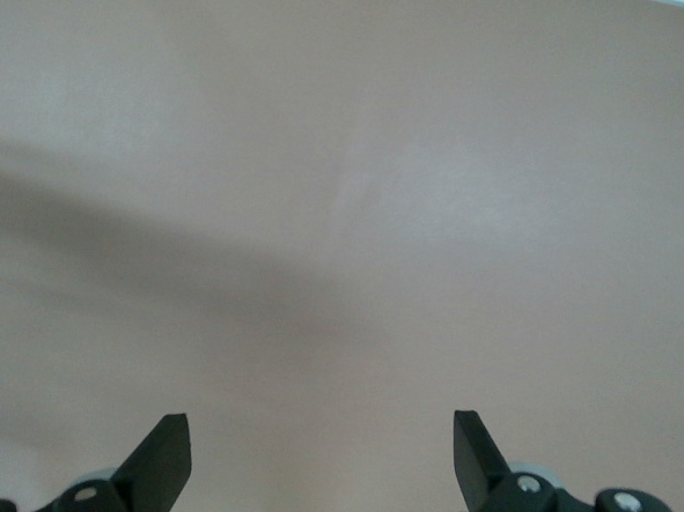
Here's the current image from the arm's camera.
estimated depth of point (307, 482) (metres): 0.673
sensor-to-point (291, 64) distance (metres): 0.625
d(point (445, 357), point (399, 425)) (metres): 0.122
